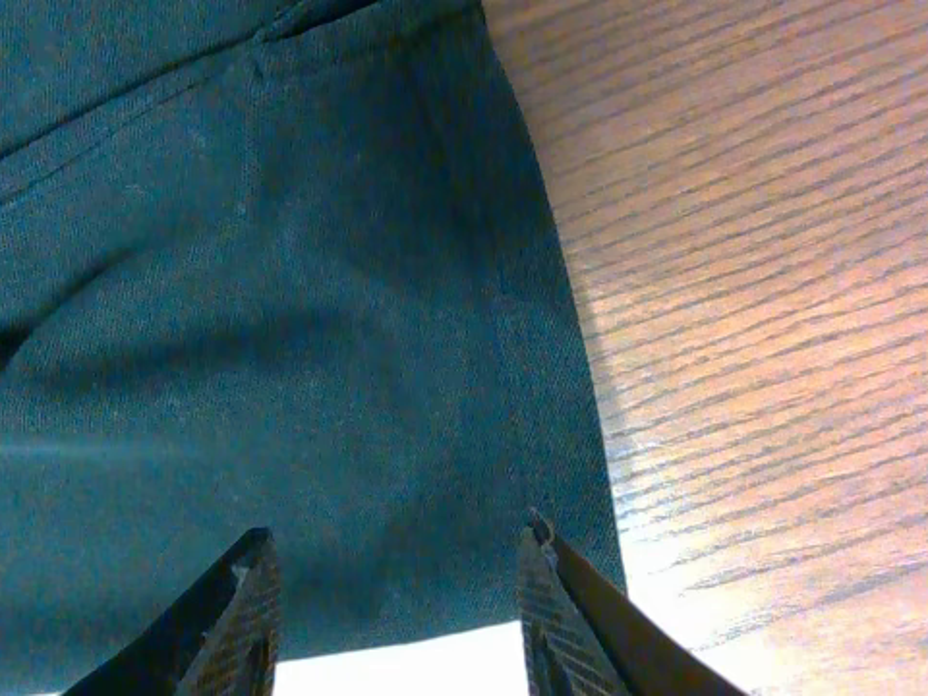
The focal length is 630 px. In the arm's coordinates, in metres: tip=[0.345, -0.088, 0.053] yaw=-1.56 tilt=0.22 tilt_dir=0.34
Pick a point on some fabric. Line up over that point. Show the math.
Fabric: pixel (178, 312)
Going straight down, the gripper lands at: (414, 427)
Gap right in the image ≈ -0.059 m
Gap up in the image ≈ 0.029 m
Image right, in the arm's axes = (cos(yaw), sin(yaw)) = (cos(-1.56), sin(-1.56)) = (0.011, -1.000)
Image up, in the arm's axes = (-sin(yaw), cos(yaw)) = (1.000, 0.011)
Move = gap right × image right + gap up × image up = -0.059 × (0.011, -1.000) + 0.029 × (1.000, 0.011) = (0.028, 0.059) m
Target = tip + move = (0.345, -0.088) + (0.028, 0.059) = (0.373, -0.029) m
Distance to move = √(0.028² + 0.059²) = 0.065 m
Lined up before moving (within 0.02 m)? 0.065 ≥ 0.02, so no
